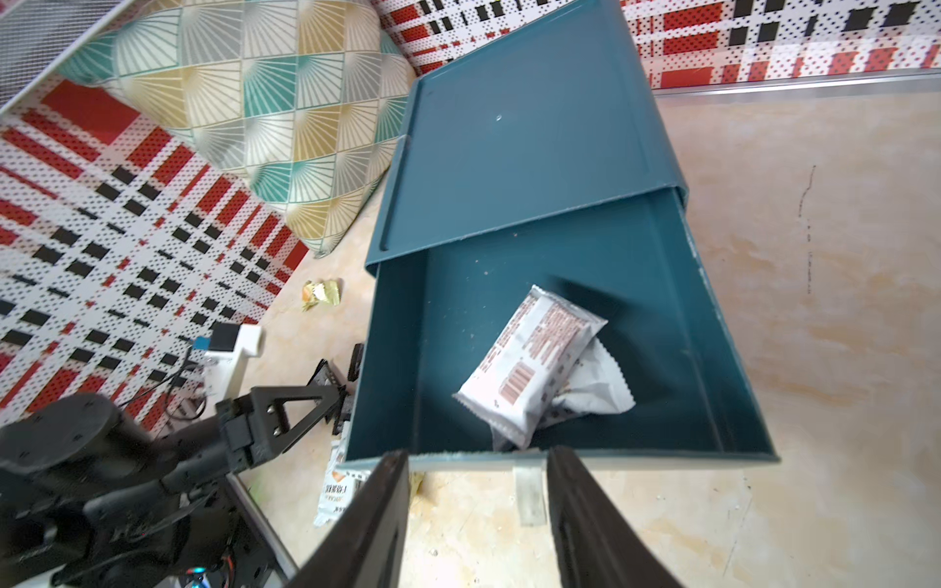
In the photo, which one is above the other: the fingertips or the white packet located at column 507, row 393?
the white packet located at column 507, row 393
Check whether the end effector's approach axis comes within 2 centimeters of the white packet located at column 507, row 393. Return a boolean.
false
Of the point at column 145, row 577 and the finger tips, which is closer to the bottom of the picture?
the point at column 145, row 577
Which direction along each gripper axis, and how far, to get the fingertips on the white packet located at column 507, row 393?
right 1.8 centimeters; down 3.8 centimeters; forward 7.4 centimeters
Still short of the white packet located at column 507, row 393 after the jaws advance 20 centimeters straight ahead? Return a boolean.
false
